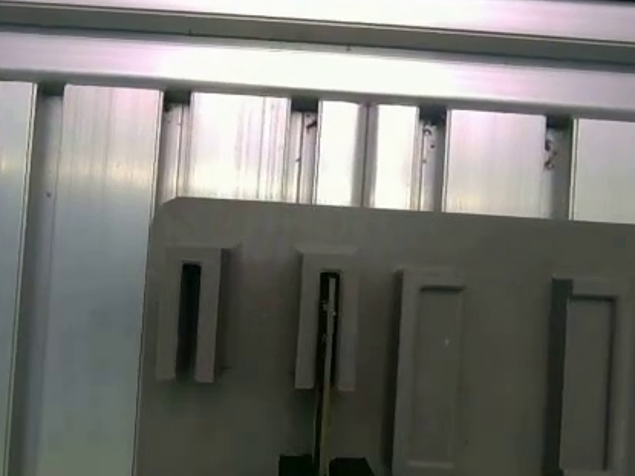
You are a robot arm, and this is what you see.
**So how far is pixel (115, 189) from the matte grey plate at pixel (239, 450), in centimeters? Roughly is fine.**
9 centimeters.

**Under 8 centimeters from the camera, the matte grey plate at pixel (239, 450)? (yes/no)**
No.

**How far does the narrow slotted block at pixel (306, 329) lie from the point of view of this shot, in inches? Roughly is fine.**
6 inches.

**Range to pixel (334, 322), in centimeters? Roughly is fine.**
16 centimeters.

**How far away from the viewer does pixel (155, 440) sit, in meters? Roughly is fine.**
0.18 meters.

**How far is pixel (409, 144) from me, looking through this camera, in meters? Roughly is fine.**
0.19 meters.

